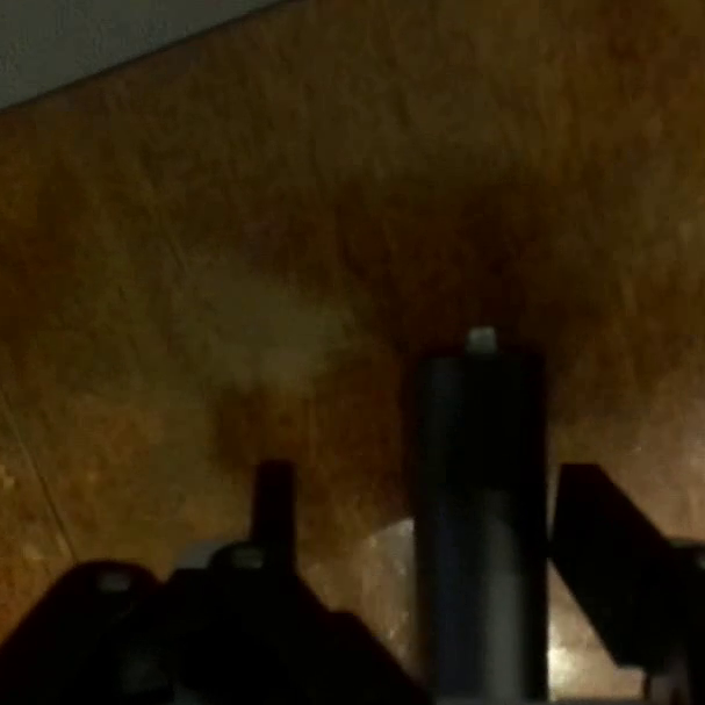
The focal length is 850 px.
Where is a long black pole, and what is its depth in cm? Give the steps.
Position in the image: (481, 523)
Endpoints: (414, 517), (547, 517)
Span in pixels = 547 - 414 = 133 px
True span ~ 2.5 cm
Depth = focal length * true span / span in pixels = 850 * 2.5 / 133 = 16.0 cm
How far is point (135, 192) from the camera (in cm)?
18.0
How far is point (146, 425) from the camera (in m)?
0.19
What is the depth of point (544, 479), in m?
0.16
